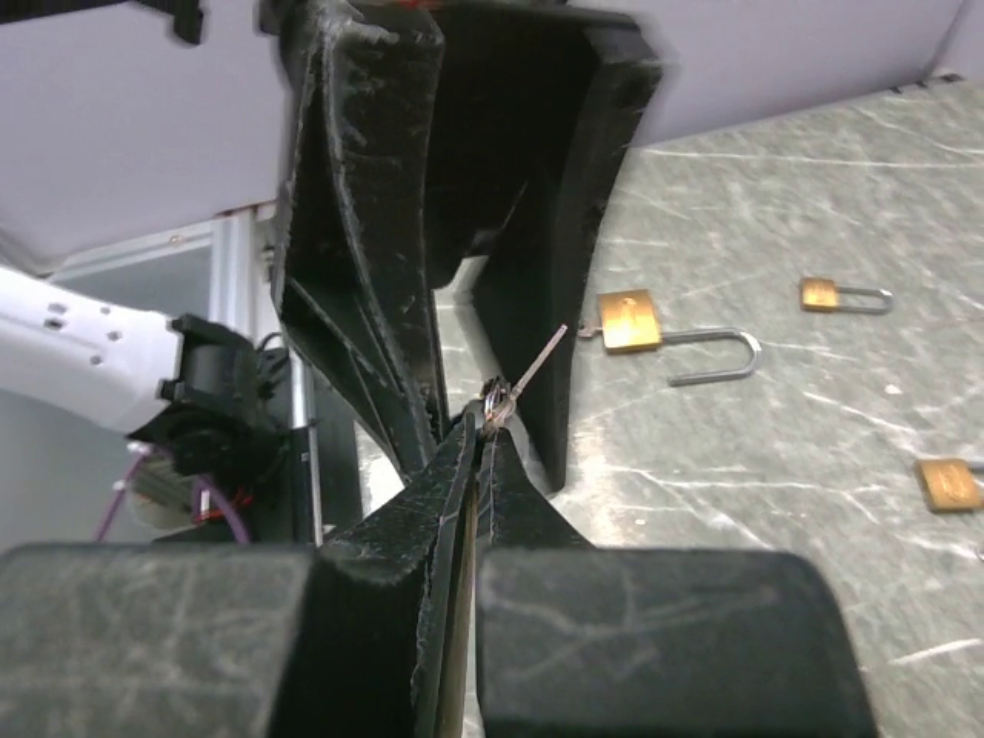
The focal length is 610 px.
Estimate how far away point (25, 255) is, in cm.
62.5
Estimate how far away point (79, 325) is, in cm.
33.1
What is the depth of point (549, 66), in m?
0.140
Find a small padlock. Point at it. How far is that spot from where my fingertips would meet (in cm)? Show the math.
Where the fingertips would meet: pixel (481, 441), depth ≈ 14.9 cm
Small padlock: pixel (950, 491), depth ≈ 42.3 cm
Ahead = object depth - fingertip depth = 42.3 - 14.9 = 27.4 cm
Right of the fingertips ≈ 32.2 cm
Down from the fingertips ≈ 7.0 cm
Total distance = sqrt(ahead^2 + right^2 + down^2) = sqrt(27.4^2 + 32.2^2 + 7.0^2) = 42.9 cm
